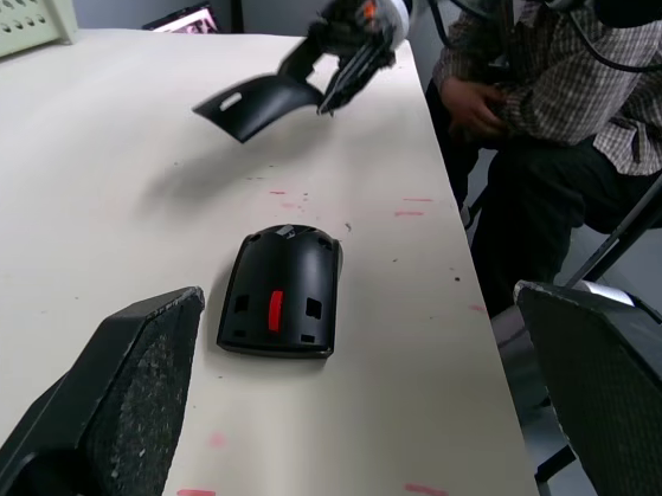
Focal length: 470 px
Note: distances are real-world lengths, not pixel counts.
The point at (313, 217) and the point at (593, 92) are 71.6 cm apart.
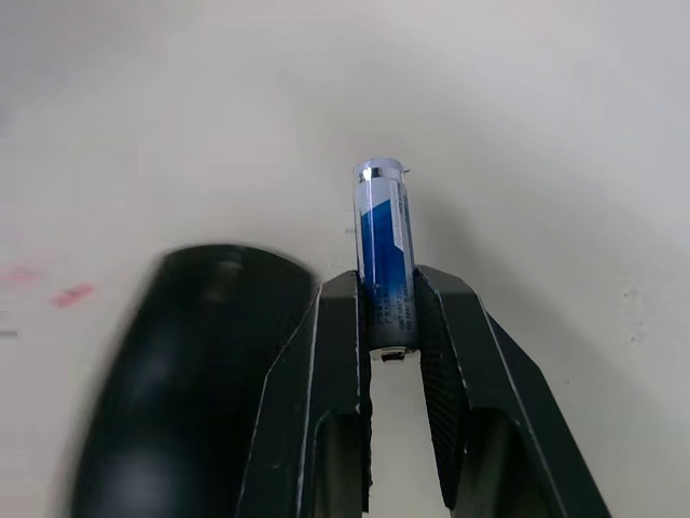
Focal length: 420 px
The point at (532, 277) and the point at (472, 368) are 11.3 cm apart.
